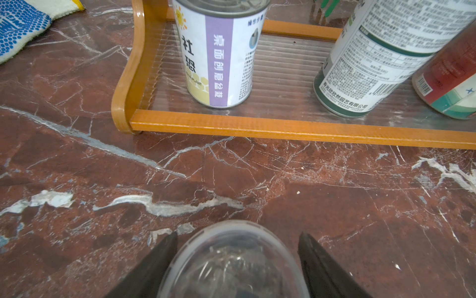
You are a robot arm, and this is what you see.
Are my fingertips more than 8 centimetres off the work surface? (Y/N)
N

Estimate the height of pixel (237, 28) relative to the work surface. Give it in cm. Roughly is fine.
roughly 9 centimetres

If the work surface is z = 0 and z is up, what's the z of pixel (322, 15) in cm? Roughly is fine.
roughly 0 centimetres

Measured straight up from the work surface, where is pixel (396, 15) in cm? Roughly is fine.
roughly 10 centimetres

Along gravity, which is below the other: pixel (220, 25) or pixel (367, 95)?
pixel (367, 95)

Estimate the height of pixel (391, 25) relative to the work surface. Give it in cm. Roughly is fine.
roughly 10 centimetres

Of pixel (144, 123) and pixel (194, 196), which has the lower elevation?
pixel (194, 196)

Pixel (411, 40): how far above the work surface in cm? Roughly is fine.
roughly 10 centimetres

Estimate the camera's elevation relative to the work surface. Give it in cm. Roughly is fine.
roughly 16 centimetres

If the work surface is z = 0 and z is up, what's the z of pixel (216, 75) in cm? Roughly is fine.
roughly 6 centimetres

